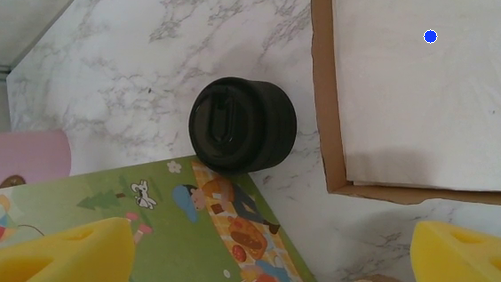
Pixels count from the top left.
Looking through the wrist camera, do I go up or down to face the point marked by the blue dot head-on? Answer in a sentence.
It has to go up to point at the point marked by the blue dot.
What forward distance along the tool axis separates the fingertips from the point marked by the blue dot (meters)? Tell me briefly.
The point marked by the blue dot: 0.176 meters.
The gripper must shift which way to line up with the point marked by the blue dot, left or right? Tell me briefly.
I'm going with right.
